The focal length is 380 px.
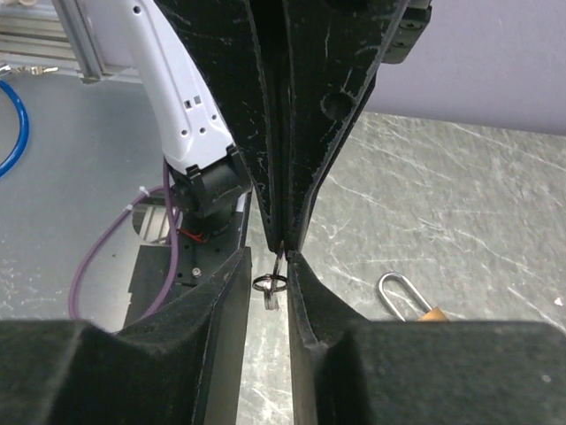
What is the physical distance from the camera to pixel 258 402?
0.423 metres

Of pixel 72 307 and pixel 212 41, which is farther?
pixel 72 307

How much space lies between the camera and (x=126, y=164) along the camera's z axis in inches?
22.44

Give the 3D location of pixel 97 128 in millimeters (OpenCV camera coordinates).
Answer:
(-293, -132, 602)

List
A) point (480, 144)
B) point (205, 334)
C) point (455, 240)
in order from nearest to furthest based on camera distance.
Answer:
point (205, 334), point (455, 240), point (480, 144)

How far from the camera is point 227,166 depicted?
0.407m

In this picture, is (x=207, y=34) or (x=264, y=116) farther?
(x=264, y=116)

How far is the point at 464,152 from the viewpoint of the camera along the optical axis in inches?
25.68

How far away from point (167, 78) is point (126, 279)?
0.265 metres

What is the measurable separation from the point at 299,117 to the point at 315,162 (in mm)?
16

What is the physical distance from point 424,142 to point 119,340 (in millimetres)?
681

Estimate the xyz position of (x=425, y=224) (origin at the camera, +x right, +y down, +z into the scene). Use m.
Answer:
(0.211, 0.018, 0.567)

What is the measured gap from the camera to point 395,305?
1.629 ft

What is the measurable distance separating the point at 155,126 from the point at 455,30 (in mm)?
489

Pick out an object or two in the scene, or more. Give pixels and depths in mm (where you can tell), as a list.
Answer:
- counter [475, 204]: 595 mm
- padlock [406, 297]: 504 mm
- key [270, 285]

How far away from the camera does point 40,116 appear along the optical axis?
60.6cm

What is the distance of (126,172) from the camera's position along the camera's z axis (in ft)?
1.848

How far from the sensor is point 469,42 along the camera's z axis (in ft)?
1.953
